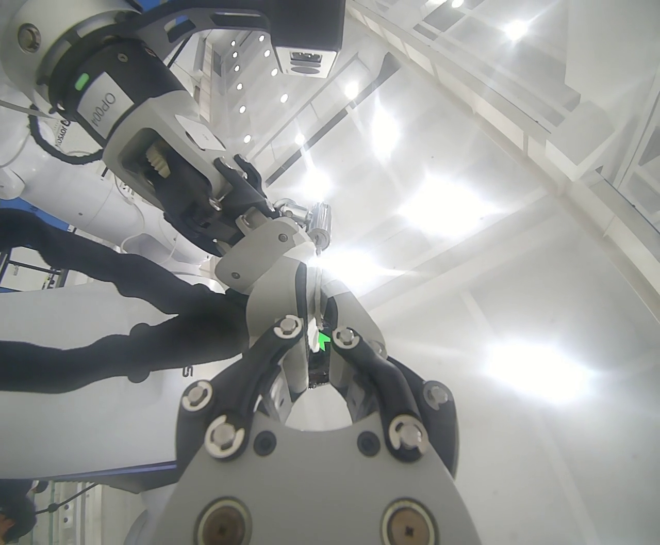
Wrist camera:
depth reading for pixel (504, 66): 3.4 m.
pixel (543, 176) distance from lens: 3.5 m.
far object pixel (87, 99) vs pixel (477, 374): Pixel (477, 374).
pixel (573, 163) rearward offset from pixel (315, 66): 2.8 m.
